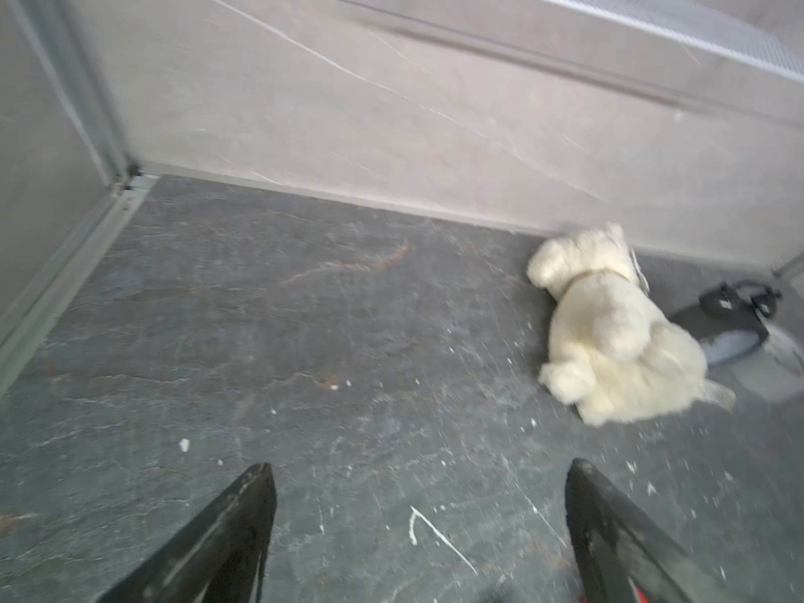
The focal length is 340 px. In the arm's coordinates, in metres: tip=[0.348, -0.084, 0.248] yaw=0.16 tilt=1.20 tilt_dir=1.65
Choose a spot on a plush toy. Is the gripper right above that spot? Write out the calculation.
Plush toy: at (615, 357)
Spot straight below the gripper: (355, 568)
Gap right in the image ≈ 0.217 m
Gap up in the image ≈ 0.145 m
Image right, in the arm's axes = (cos(yaw), sin(yaw)) = (cos(0.16), sin(0.16)) = (0.987, 0.159)
Image up, in the arm's axes = (-sin(yaw), cos(yaw)) = (-0.159, 0.987)
Move = gap right × image right + gap up × image up = 0.217 × (0.987, 0.159) + 0.145 × (-0.159, 0.987) = (0.191, 0.178) m
Goal = tip + move = (0.348, -0.084) + (0.191, 0.178) = (0.539, 0.094) m
Length of the move = √(0.191² + 0.178²) = 0.261 m
Lined up (within 0.02 m)? 0.261 ≥ 0.02, so no
